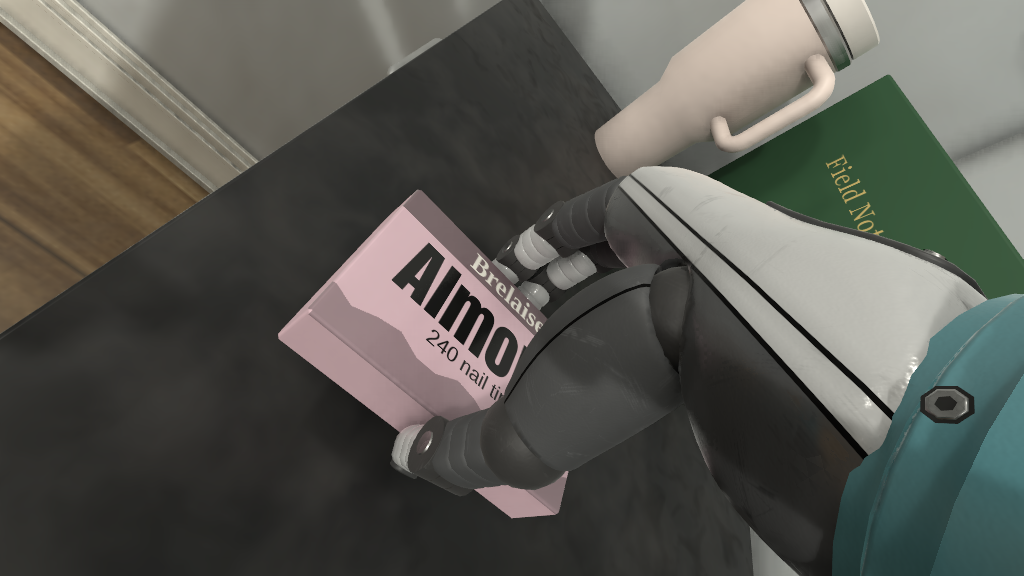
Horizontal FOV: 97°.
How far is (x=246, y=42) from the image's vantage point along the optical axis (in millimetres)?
720

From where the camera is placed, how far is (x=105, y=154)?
2.753 feet

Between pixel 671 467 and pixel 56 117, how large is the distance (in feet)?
3.684

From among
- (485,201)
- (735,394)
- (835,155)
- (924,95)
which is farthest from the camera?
(924,95)

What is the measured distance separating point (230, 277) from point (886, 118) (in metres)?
0.520

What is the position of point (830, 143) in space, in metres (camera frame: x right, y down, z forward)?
(0.304, -0.138, 0.437)

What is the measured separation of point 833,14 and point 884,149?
0.428ft

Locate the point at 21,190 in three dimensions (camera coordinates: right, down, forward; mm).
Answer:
(-790, -157, 737)

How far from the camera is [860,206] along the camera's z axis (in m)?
0.393

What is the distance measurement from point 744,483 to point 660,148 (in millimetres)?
443

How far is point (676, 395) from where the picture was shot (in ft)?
0.277

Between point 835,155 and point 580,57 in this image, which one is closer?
point 835,155

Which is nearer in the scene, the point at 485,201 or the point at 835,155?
the point at 485,201

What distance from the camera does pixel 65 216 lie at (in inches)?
30.05

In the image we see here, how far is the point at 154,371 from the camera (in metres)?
0.151

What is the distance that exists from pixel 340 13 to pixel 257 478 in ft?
2.245

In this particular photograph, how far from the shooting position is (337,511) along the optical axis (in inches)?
6.80

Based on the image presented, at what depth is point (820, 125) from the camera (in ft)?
1.483

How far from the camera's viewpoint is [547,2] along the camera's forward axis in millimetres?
564

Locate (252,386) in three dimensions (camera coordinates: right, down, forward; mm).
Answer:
(-96, 36, 169)

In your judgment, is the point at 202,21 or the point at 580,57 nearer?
the point at 580,57

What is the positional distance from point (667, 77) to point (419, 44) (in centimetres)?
37.8

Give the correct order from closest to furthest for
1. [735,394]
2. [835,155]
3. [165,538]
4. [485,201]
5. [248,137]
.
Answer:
[735,394]
[165,538]
[485,201]
[835,155]
[248,137]
